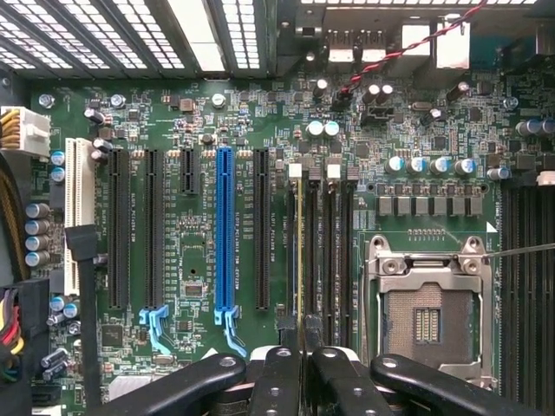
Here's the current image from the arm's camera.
Question: Need depth of pixel (102, 325) from the camera. Don't use digits.
Answer: twenty centimetres

Question: Report the depth value at pixel (256, 198). Don't use digits.
Answer: nineteen centimetres

Question: How far are pixel (126, 15) and pixel (350, 54) from each other? Don't use digits.
Answer: eleven centimetres

Question: What's the distance from my viewpoint to pixel (384, 326)? Don't use digits.
Answer: nineteen centimetres

Question: Please identify which of pixel (157, 185) and pixel (126, 15) is nearest the camera.
Answer: pixel (126, 15)

Question: Checking: how far is pixel (256, 198) from pixel (384, 326)? Don't use digits.
Answer: ten centimetres

